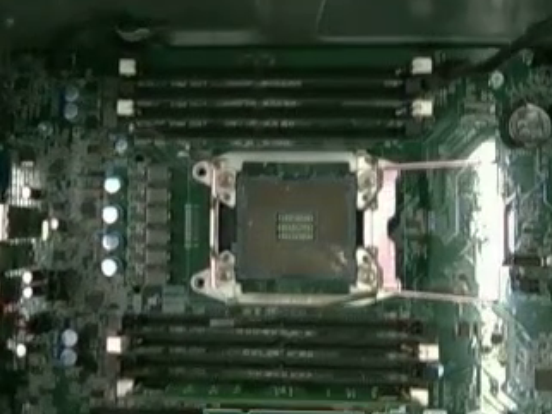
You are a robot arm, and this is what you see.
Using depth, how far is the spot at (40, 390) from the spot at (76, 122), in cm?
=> They're about 14 centimeters apart.
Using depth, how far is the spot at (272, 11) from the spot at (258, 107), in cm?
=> They're about 7 centimeters apart.
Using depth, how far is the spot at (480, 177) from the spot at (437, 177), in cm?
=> They're about 2 centimeters apart.
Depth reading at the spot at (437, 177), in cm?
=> About 34 centimeters from the camera.
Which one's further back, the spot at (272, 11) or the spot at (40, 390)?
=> Farther: the spot at (40, 390)
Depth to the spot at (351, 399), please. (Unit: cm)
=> 33 centimeters or so.
